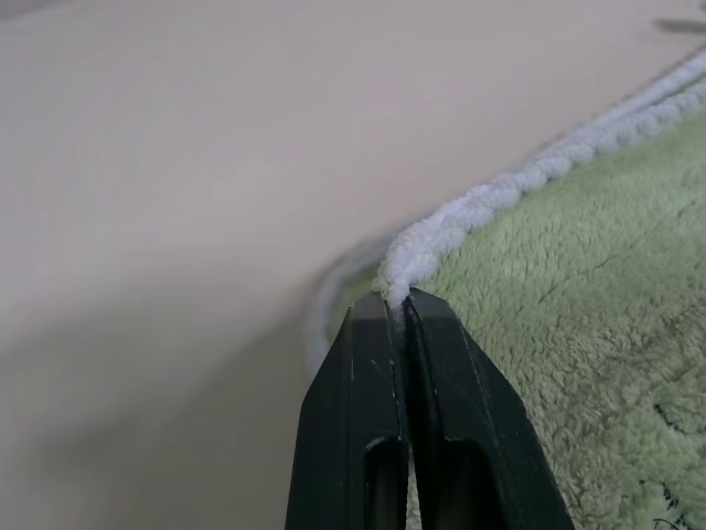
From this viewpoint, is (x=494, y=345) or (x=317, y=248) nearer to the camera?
(x=494, y=345)

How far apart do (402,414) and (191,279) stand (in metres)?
0.108

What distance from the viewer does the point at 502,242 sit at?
0.119 metres

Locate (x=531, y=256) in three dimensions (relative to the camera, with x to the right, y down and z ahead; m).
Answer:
(0.048, -0.003, 0.117)

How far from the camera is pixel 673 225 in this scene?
0.126 meters

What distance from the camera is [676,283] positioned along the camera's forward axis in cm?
11.4

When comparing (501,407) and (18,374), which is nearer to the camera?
(501,407)

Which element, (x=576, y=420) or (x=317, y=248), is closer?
(x=576, y=420)

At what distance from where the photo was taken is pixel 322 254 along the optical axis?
0.143m

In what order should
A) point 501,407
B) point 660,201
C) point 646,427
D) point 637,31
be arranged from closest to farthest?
point 501,407, point 646,427, point 660,201, point 637,31

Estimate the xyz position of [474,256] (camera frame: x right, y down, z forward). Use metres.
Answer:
(0.032, -0.003, 0.116)

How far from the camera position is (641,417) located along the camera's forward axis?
9.3 centimetres

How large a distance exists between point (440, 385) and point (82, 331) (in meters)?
0.127

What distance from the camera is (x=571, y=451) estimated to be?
90mm

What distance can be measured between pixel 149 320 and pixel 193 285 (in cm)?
1.8

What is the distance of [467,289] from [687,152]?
0.098 m

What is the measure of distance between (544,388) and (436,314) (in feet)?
0.125

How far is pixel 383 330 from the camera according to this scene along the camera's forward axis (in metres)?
0.075

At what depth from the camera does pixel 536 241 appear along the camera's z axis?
12.0 cm

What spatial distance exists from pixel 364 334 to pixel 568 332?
6.0 cm

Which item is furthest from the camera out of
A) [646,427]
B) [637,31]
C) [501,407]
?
[637,31]

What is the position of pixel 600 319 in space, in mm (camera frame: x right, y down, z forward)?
(62, 13, 108)

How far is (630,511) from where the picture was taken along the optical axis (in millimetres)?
83
